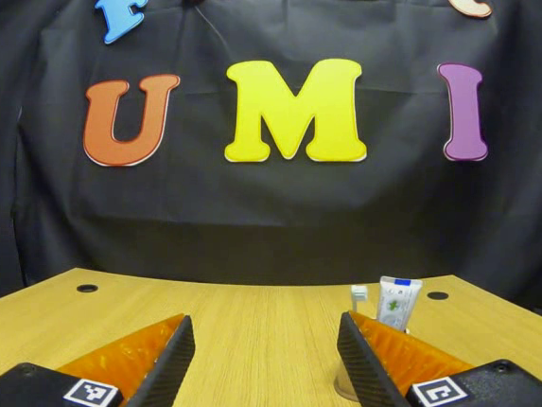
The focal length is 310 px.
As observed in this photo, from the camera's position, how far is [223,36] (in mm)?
409

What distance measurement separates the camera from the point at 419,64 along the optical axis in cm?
40.4

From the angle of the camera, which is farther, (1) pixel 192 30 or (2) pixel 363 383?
(1) pixel 192 30

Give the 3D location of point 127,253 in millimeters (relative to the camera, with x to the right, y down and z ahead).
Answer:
(-231, 92, 442)

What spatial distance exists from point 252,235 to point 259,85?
0.248m

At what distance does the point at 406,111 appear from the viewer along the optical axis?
0.408m

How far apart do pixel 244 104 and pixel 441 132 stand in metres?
0.309

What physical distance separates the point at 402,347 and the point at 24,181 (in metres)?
0.611

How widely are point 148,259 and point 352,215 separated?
12.69 inches

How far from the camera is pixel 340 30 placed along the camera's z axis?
16.37 inches

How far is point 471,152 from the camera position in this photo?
41.9 centimetres

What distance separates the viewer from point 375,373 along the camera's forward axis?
0.083m

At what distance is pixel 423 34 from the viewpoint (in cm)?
40.3

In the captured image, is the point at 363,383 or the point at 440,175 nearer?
the point at 363,383

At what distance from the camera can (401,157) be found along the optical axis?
41.4 cm

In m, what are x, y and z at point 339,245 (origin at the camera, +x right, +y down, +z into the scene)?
(0.101, 0.071, 0.436)

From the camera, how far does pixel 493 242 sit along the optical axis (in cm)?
42.4

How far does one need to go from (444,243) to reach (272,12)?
522mm

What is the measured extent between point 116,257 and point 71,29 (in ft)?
1.668

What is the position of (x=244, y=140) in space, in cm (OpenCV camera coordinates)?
(-3.7, -10.1, 41.7)
